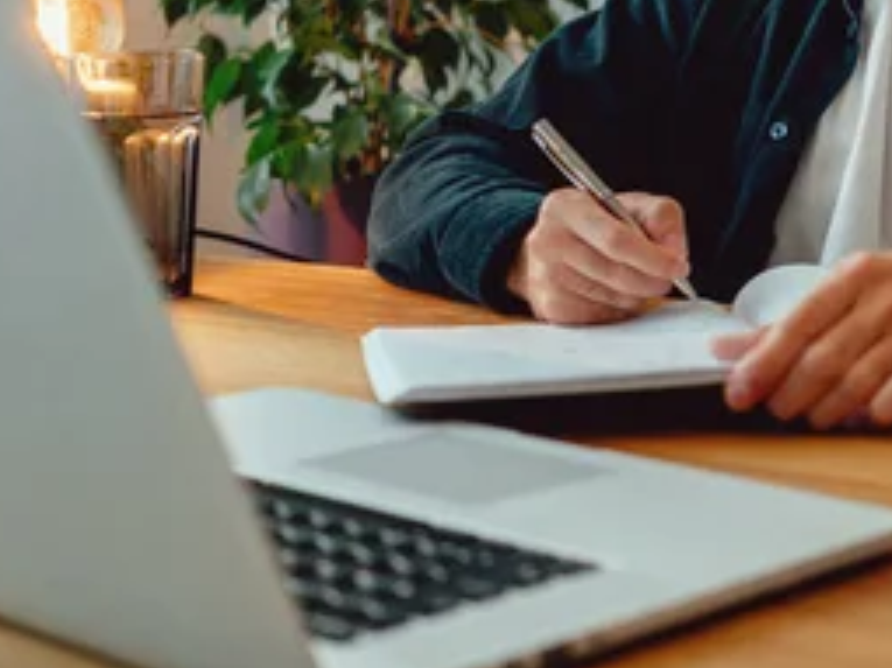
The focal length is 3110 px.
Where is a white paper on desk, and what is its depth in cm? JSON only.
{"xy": [694, 365], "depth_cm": 123.0}
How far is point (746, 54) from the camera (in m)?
1.77
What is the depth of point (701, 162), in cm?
180.4
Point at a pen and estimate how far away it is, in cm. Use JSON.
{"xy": [589, 183], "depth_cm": 143.6}
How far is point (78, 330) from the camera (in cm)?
85.9
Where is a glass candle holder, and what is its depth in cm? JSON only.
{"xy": [152, 145], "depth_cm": 149.6}
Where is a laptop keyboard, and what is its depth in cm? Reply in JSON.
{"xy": [386, 564], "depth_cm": 98.3}
